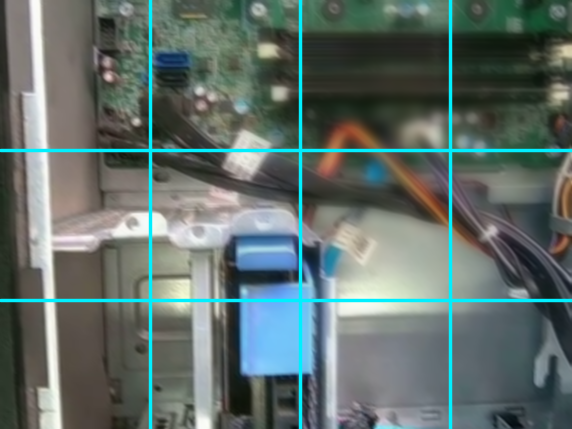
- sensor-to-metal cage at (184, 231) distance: 16 cm.
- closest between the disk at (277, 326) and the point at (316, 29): The disk at (277, 326).
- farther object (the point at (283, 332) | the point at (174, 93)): The point at (174, 93).
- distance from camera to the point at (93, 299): 28 cm.
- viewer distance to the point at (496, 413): 34 cm.
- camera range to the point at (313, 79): 28 cm.
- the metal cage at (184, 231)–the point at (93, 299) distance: 15 cm.
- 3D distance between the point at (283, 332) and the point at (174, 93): 17 cm.
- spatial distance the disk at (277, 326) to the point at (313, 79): 16 cm.
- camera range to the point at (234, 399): 17 cm.
